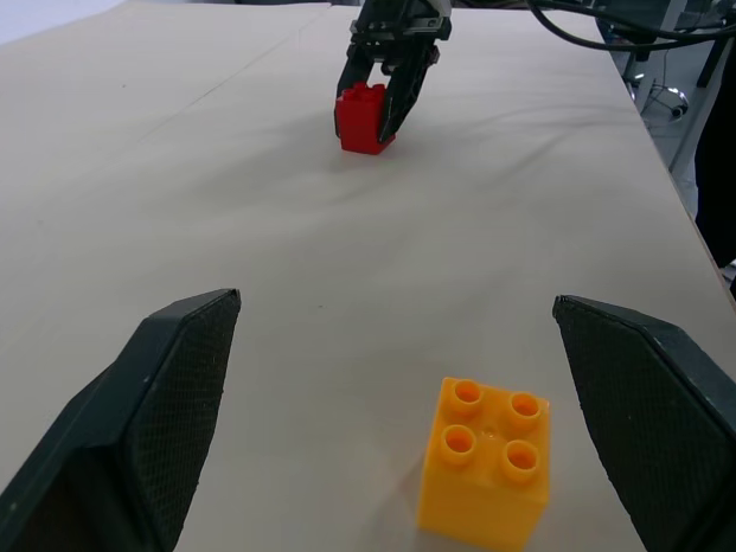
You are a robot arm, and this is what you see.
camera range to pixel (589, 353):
3.5 inches
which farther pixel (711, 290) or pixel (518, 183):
pixel (518, 183)
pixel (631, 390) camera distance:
2.9 inches
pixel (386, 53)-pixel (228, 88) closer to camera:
pixel (386, 53)
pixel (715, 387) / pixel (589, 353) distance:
1.0 inches
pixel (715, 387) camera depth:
2.5 inches
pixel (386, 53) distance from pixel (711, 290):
10.0 inches
